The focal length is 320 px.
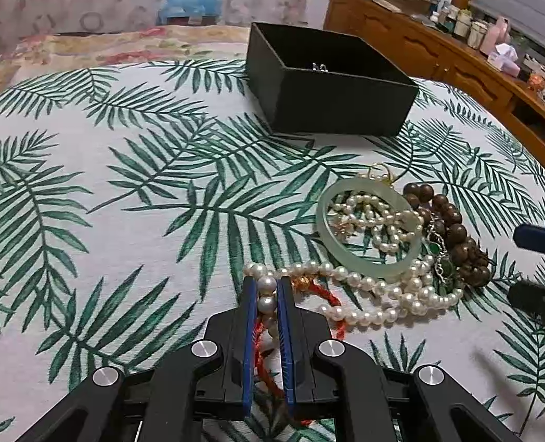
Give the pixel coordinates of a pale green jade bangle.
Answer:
(370, 228)

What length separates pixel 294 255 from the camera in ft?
0.576

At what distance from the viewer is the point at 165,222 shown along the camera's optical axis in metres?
0.173

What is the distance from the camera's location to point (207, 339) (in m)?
0.090

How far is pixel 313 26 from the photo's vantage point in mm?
2019

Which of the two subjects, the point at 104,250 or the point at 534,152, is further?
the point at 534,152

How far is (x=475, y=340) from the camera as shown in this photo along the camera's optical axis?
0.510 feet

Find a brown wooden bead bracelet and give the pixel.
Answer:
(450,228)

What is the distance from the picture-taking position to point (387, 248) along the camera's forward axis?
0.187 metres

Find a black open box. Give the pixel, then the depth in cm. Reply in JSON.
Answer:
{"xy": [331, 88], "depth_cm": 22.4}

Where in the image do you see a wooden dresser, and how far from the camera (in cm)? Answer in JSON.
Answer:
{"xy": [476, 72], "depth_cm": 107.9}

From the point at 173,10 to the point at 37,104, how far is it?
1817 millimetres

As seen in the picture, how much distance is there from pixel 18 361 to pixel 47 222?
0.277ft

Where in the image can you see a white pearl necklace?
(375, 290)

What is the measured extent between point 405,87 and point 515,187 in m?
0.183

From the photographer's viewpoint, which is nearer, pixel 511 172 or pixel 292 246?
pixel 292 246

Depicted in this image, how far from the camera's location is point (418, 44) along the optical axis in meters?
1.331

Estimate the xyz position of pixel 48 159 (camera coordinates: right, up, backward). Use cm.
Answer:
(-16.1, 4.2, -18.6)

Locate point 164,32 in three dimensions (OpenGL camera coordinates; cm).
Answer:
(-45.2, 78.7, -111.8)

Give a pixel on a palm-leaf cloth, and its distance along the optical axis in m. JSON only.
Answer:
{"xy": [86, 217], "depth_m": 0.164}

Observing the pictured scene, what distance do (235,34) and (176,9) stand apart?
0.733m

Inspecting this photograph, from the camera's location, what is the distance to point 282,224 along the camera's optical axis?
0.618 ft

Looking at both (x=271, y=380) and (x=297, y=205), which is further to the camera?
(x=297, y=205)
